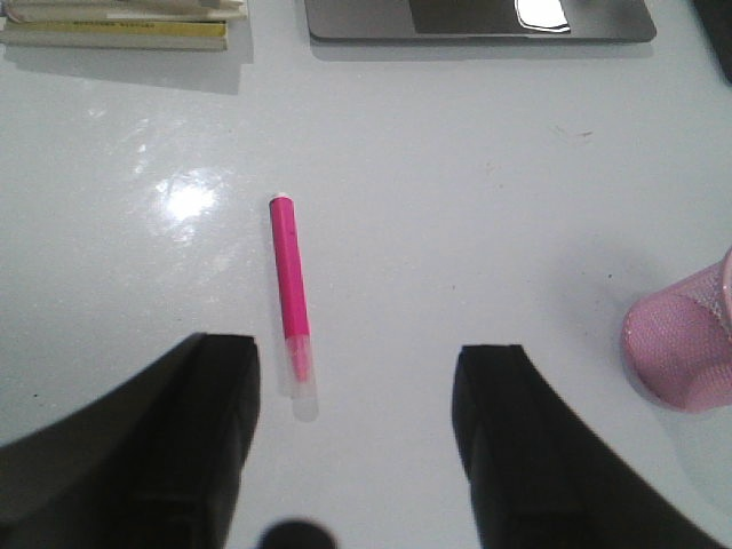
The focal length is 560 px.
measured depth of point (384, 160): 40.6 centimeters
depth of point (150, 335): 33.2 centimeters
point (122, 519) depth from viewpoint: 7.4 centimeters
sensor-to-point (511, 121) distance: 43.9 centimeters
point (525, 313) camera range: 37.8 centimeters
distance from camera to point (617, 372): 37.3 centimeters
